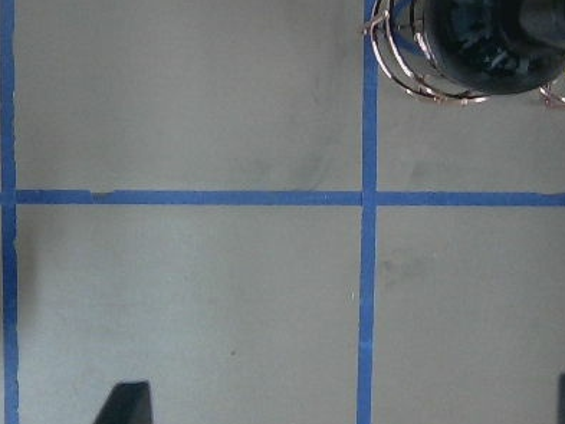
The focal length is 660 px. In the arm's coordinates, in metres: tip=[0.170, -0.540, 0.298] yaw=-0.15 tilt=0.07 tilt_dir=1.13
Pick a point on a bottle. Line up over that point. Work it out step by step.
Bottle: at (509, 13)
Spot straight below the gripper: (311, 221)
Gap right in the picture ≈ 0.070 m
Gap up in the picture ≈ 0.107 m
Picture right, in the arm's axes = (cos(yaw), sin(yaw)) = (cos(-0.15), sin(-0.15)) = (0.989, -0.149)
Picture up, in the arm's axes = (-sin(yaw), cos(yaw)) = (0.149, 0.989)
Move = gap right * picture right + gap up * picture up = 0.070 * (0.989, -0.149) + 0.107 * (0.149, 0.989) = (0.085, 0.095) m
Target = tip + move = (0.170, -0.540) + (0.085, 0.095) = (0.255, -0.445) m
Length of the move = sqrt(0.085^2 + 0.095^2) = 0.127 m
Lined up before the move (within 0.02 m)? 0.127 >= 0.02, so no
